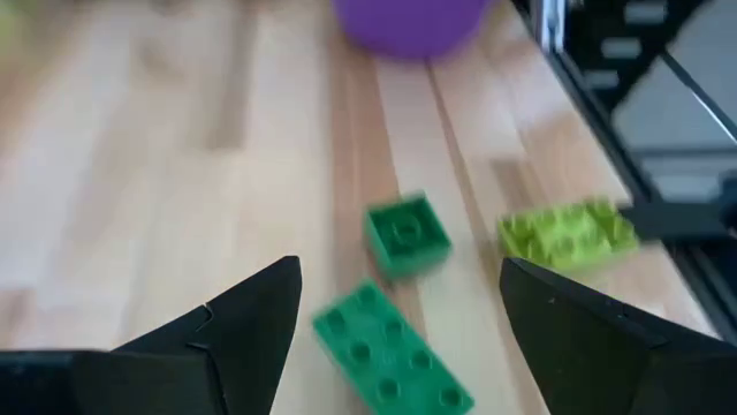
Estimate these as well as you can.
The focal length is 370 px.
which of the dark green brick at x=389, y=353 and the lime brick at x=567, y=231 does the camera see from farther away

The lime brick is further.

Report the point-to-point distance between the lime brick at x=567, y=231 and the smaller square green brick at x=405, y=234. (Unit: m)

I get 0.081 metres.

How far from the camera would you say the spot at pixel x=567, y=16 is? (Unit: m)

Depth: 0.416 metres.

What distance separates the smaller square green brick at x=405, y=234 from the camera? (Unit: m)

Looks like 0.179 metres.

Not the pixel distance, the real one: how far is the dark green brick at x=389, y=353 from the spot at pixel x=464, y=208? (Unit: m)

They're about 0.101 metres apart.

Taking depth into account, what's the distance between the spot at pixel x=567, y=16 and the spot at pixel x=712, y=164? (Unit: m)

Roughly 1.421 metres.

Which is nearest the camera out of the spot at pixel x=263, y=95 and the spot at pixel x=456, y=312?

The spot at pixel x=456, y=312 sits closer.

How far back from the lens is the spot at pixel x=464, y=208? (Unit: m)

The depth is 0.213 metres.

